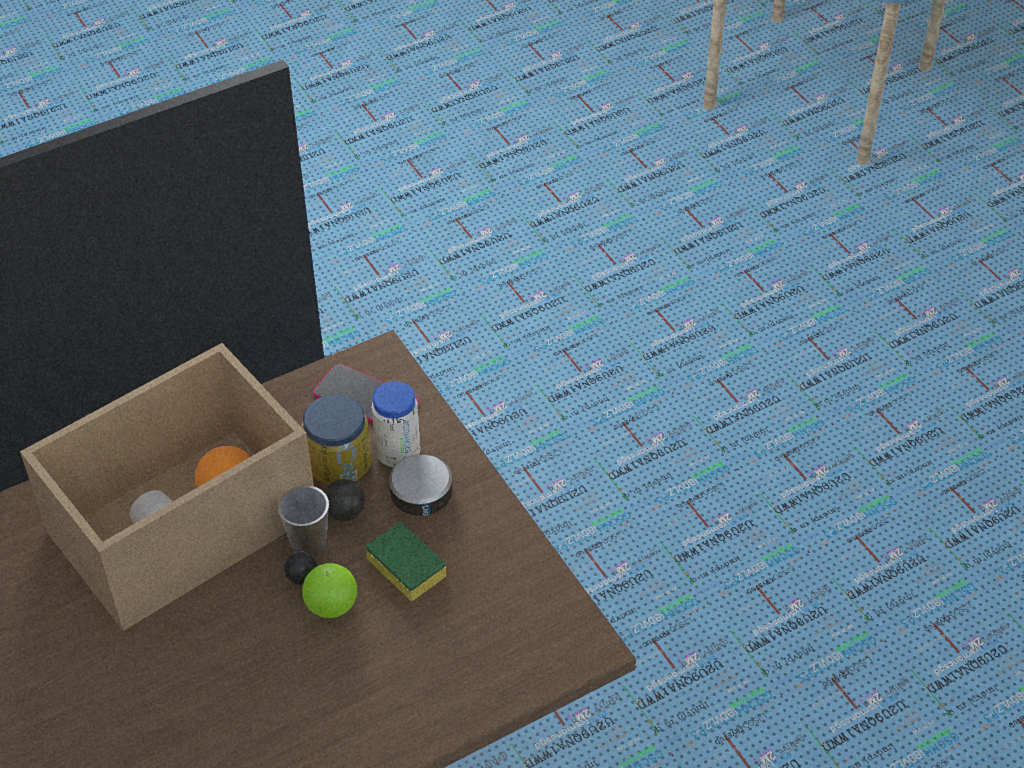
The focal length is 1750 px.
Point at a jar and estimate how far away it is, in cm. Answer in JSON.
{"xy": [337, 438], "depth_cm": 231.4}
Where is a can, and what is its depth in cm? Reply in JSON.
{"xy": [420, 485], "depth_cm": 234.1}
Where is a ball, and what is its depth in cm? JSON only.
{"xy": [345, 499], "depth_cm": 230.5}
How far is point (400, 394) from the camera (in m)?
2.337
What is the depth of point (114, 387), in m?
2.827
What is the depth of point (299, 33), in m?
4.218
